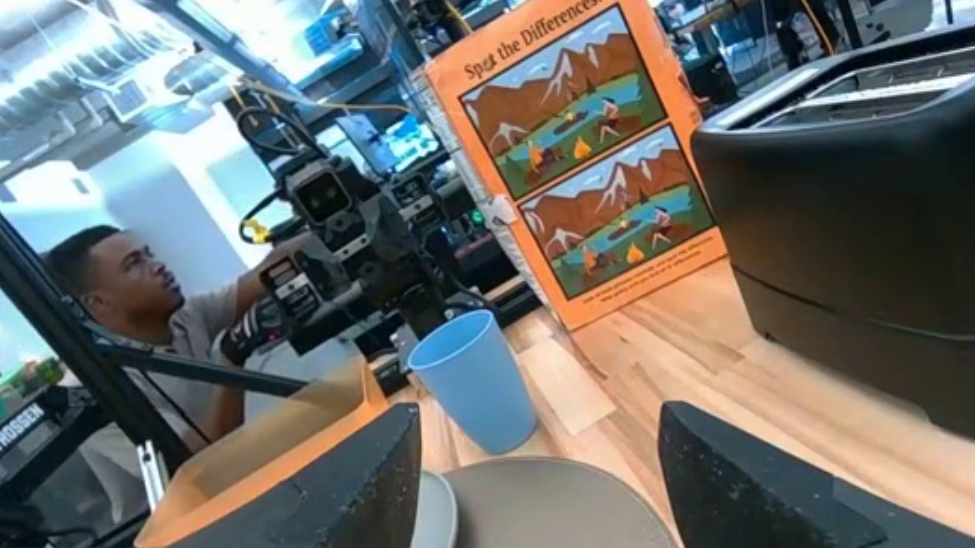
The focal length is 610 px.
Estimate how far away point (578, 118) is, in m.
0.567
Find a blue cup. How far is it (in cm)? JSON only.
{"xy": [463, 362], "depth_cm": 45.1}
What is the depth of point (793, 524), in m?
0.067
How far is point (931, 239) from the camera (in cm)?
25.0
